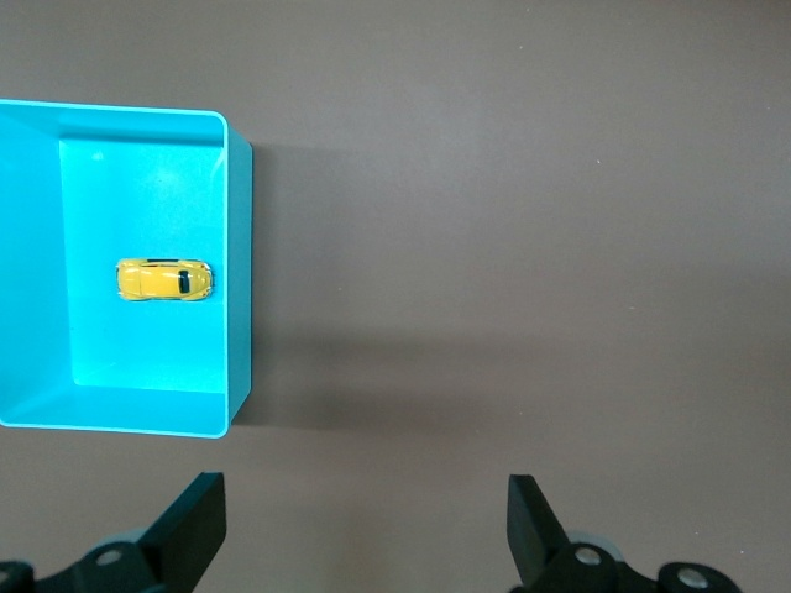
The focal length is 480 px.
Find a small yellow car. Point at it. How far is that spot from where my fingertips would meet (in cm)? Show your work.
Where the fingertips would meet: at (369, 482), depth ≈ 16.4 cm
Small yellow car: at (164, 282), depth ≈ 53.2 cm
Forward = object depth − fingertip depth = 53.2 − 16.4 = 36.8 cm
Right of the fingertips ≈ -25.1 cm
Down from the fingertips ≈ -8.4 cm
Distance = √(forward² + right² + down²) = √(36.8² + (-25.1)² + (-8.4)²) = 45.3 cm
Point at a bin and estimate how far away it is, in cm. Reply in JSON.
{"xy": [237, 272], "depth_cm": 50.4}
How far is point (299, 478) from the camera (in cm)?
60.5
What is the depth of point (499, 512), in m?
0.61
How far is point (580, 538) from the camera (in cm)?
61.3
